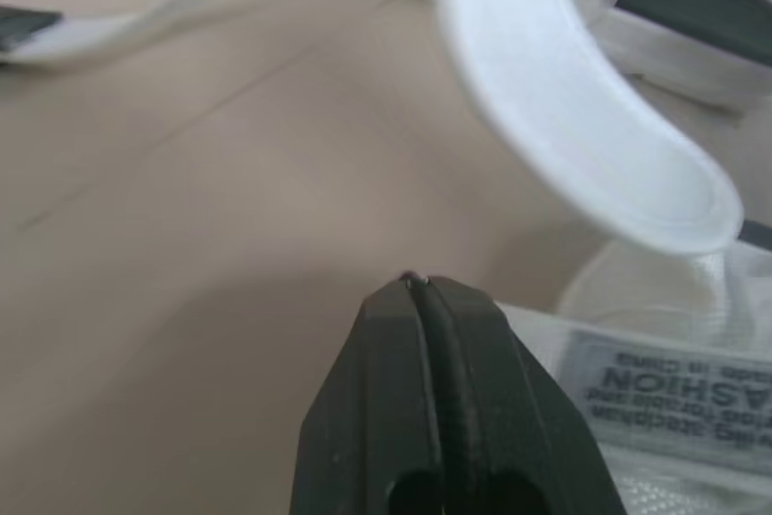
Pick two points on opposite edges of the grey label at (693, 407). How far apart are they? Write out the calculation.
Physical size ≈ 1.5 cm
Edge pixels: (686, 458), (702, 354)
Size in the image = √((702 - 686)² + (458 - 354)²) = 105 px
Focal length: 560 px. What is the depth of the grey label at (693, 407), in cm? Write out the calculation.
Distance from the camera = focal length × physical size / size in the image = 560 × 1.5 / 105 = 8.0 cm
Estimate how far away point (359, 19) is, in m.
0.184
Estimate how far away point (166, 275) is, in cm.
10.8
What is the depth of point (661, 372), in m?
0.080
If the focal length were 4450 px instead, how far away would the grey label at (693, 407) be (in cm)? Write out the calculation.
Distance from the camera = focal length × physical size / size in the image = 4450 × 1.5 / 105 = 63.6 cm
